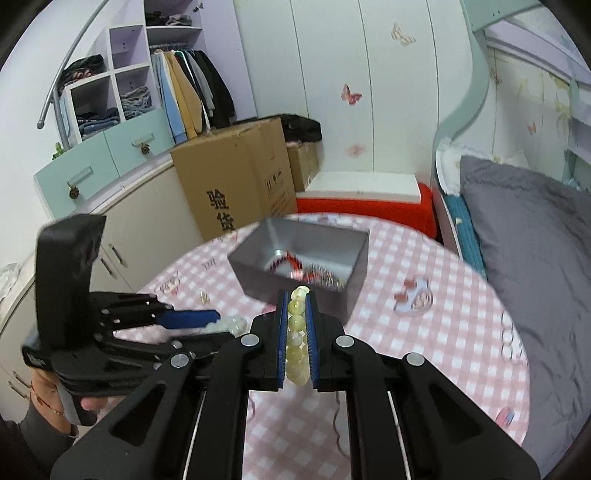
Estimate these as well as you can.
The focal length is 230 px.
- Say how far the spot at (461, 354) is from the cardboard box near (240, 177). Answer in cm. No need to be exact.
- 86 centimetres
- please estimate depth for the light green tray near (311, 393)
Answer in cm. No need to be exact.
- I can't spot any light green tray.
